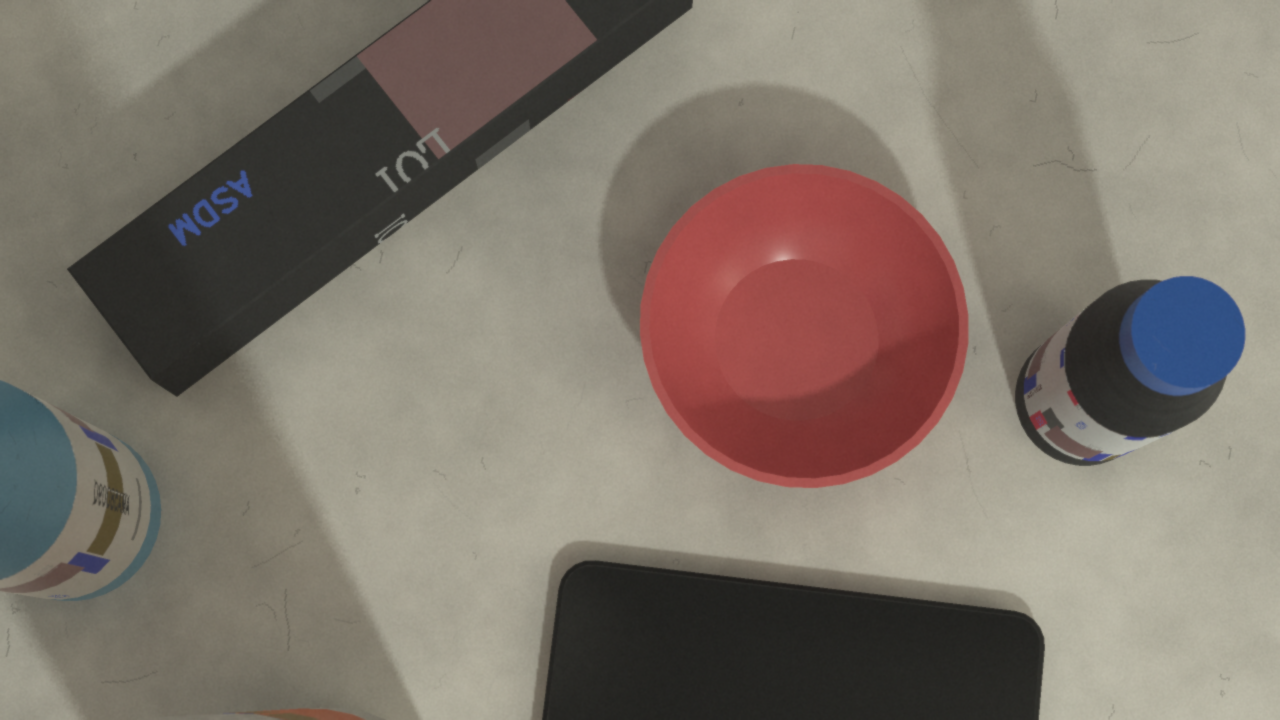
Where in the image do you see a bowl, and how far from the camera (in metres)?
(804,326), 0.647 metres

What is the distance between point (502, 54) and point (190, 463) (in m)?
0.164

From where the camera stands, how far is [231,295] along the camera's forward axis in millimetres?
613

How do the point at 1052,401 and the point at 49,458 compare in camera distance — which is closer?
the point at 49,458

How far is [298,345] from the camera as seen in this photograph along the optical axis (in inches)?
25.55

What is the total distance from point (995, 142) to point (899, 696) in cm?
18.4

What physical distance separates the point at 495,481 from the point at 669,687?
0.086 meters

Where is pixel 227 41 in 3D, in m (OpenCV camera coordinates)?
(-0.137, -0.105, 0.665)

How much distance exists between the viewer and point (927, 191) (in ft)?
2.162

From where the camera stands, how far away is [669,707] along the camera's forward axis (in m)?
0.623

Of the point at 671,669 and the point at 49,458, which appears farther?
the point at 671,669

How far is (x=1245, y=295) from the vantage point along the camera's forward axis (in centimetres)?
65.4

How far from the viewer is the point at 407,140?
62.1cm

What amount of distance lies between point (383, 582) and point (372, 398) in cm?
5.9

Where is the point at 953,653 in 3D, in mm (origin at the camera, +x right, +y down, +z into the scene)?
(98, 91, 626)

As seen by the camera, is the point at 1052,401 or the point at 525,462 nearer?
the point at 1052,401

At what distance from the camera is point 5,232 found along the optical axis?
0.654 meters

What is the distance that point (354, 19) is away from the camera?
0.667 metres
